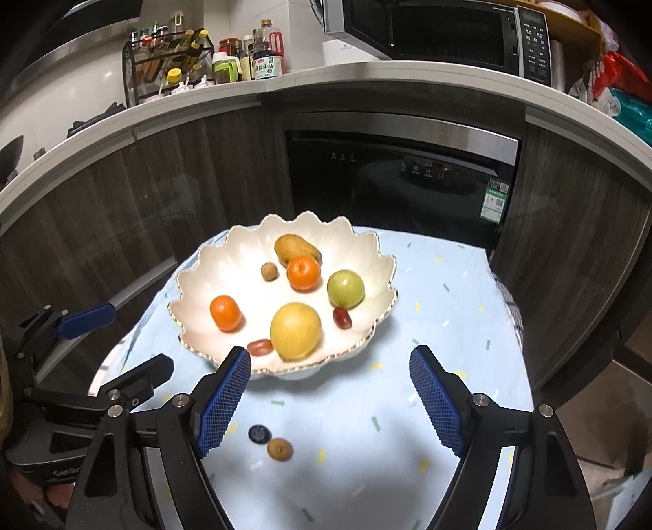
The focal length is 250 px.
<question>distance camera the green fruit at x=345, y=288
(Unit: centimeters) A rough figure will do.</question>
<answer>30 centimeters</answer>
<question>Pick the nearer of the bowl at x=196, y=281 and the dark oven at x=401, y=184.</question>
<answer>The bowl</answer>
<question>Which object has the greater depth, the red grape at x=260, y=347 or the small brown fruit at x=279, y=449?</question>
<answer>The red grape</answer>
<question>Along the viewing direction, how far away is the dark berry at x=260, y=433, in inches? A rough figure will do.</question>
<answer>8 inches</answer>
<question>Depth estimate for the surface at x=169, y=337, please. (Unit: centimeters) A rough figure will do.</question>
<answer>30 centimeters</answer>
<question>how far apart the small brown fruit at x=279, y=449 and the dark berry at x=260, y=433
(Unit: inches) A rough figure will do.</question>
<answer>1 inch</answer>
